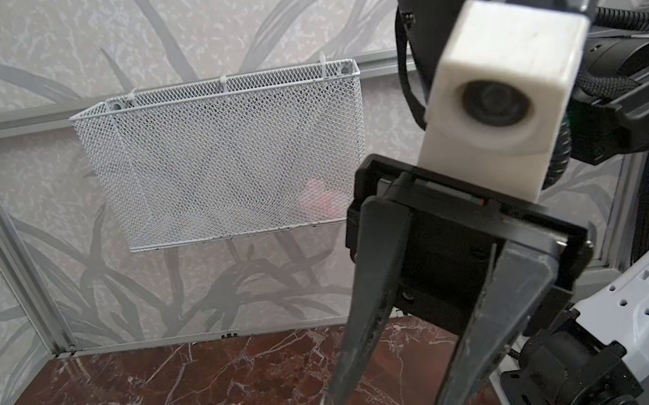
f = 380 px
Q1. distance from camera to the spot at pixel <590, 13>? Tell me briefly.
A1. Close to 3.7 inches.

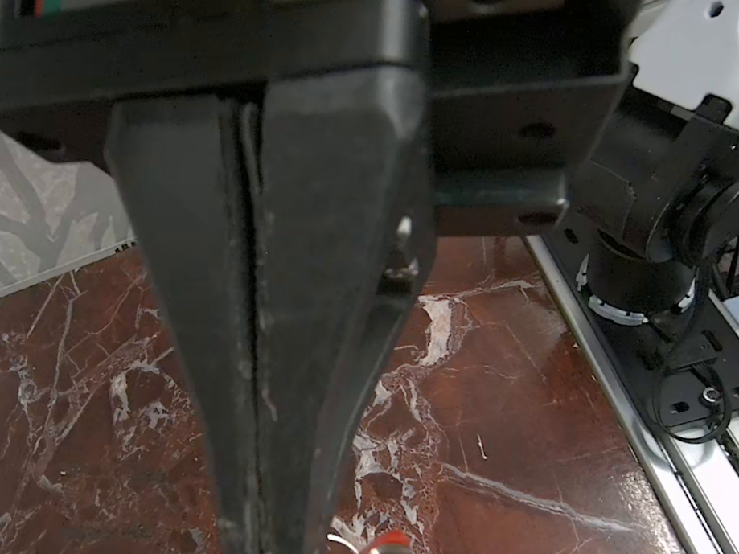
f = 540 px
Q2. distance from camera to the spot at pixel <80, 425>? Tell me briefly.
A2. Close to 17.6 inches.

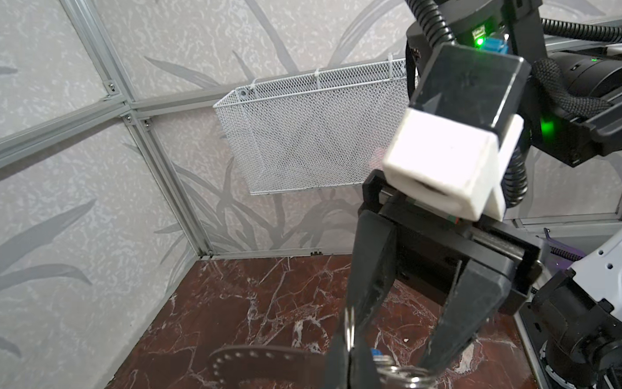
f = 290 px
Q3. distance from camera to the spot at pixel <142, 65>? Tell me briefly.
A3. Close to 25.7 inches.

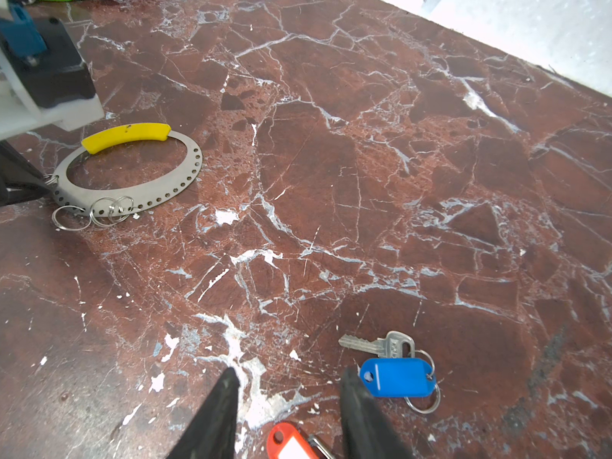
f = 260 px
Q4. distance from camera to the spot at pixel <107, 130>? Tell me briefly.
A4. Close to 9.3 inches.

